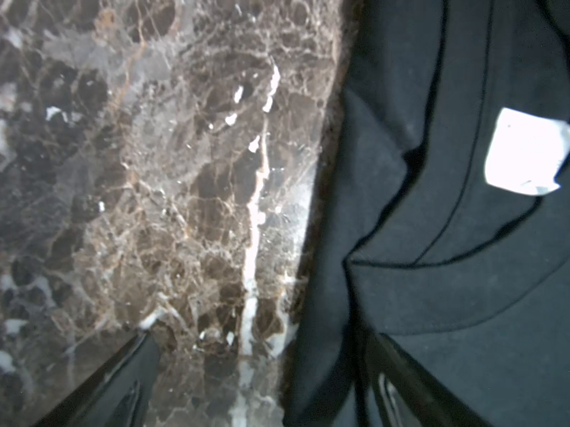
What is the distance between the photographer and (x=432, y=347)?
10.6cm

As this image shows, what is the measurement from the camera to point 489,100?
0.340ft

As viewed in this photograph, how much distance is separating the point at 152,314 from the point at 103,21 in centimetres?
10.4

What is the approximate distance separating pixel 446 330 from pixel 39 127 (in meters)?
0.173

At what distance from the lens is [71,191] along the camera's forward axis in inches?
3.18

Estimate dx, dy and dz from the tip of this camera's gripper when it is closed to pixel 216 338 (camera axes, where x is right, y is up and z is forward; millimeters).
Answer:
(-19, 0, 2)

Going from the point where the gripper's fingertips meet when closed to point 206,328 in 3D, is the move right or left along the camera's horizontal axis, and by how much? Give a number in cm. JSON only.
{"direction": "left", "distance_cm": 2.3}

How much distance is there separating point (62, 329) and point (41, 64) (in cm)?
9.1

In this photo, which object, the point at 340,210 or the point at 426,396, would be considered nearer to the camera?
the point at 426,396

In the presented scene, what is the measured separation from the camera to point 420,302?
102 mm

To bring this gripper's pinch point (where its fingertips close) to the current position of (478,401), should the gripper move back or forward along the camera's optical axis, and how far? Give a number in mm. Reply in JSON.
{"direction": "forward", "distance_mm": 20}

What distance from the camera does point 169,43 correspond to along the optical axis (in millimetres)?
84

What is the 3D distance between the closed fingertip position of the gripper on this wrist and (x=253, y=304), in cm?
1.4

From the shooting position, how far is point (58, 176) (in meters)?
0.079

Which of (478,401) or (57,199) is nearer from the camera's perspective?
(57,199)

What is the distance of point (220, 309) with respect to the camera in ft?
0.319

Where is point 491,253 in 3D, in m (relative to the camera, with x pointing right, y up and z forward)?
(0.084, -0.015, 0.108)

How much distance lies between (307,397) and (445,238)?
8.2 centimetres

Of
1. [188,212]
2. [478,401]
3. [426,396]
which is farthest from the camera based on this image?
[478,401]

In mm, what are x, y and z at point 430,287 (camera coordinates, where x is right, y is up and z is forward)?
(58, -28, 103)

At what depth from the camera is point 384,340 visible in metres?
0.091

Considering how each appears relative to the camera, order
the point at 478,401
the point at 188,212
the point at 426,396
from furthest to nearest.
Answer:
the point at 478,401 > the point at 188,212 > the point at 426,396

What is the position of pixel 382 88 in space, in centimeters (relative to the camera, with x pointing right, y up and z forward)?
(3.6, 4.4, 9.3)

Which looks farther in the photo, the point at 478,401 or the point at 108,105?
the point at 478,401

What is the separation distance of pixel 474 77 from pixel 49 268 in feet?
0.583

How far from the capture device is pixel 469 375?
113 millimetres
